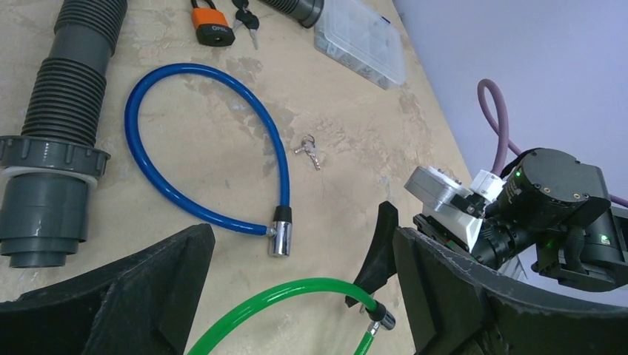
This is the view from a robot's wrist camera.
Operator: hey which is further back, point (278, 78) or point (289, 262)
Tell me briefly.
Robot: point (278, 78)
Operator: hey which is further back, point (386, 203) or point (572, 16)
Tell me briefly.
Robot: point (572, 16)
Operator: hey which is further back, point (69, 125) or point (329, 118)
Tell me briefly.
Robot: point (329, 118)
Operator: Find the depth of point (596, 49). Report lengths in millimeters. Roughly is fine. Tell me briefly.
Robot: Roughly 622 millimetres.
Operator: What's the as-the-crow-flies distance from point (69, 125) to point (278, 78)? Report lengths in millimeters. Roughly is fine. Tell me briefly.
Robot: Approximately 285 millimetres.
Operator: Straight-line distance, point (386, 203) to point (329, 118)? Report lengths in millimeters. Roughly is fine. Answer in a sentence.
Robot: I'd say 234 millimetres.
